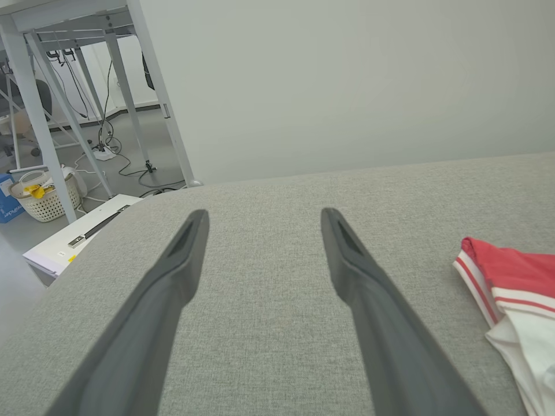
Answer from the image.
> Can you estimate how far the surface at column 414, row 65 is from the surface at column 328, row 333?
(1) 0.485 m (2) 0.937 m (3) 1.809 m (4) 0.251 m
(1)
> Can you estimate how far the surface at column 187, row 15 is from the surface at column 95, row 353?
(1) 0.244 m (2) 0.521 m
(2)
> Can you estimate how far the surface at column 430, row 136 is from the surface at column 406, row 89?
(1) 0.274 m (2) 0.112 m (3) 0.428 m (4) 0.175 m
(2)
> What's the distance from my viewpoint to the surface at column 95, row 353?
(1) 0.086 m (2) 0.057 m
(2)
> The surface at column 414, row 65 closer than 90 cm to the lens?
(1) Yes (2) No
(1)
